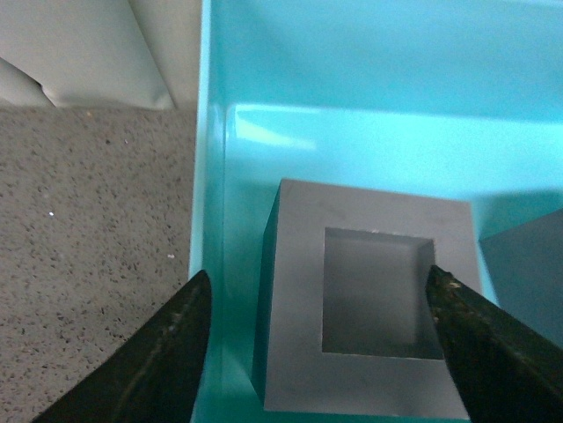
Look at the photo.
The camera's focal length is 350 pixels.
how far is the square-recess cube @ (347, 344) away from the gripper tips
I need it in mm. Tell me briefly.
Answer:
48 millimetres away.
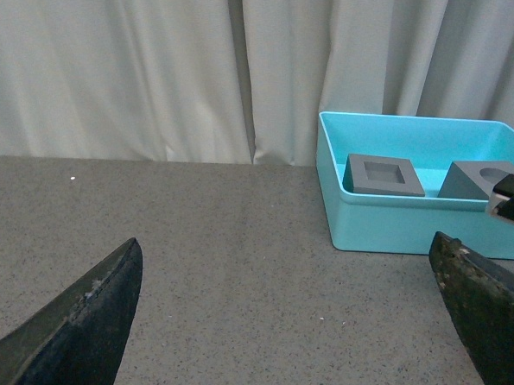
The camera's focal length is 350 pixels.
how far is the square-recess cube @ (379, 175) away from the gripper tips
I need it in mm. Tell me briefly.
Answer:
426 millimetres away.
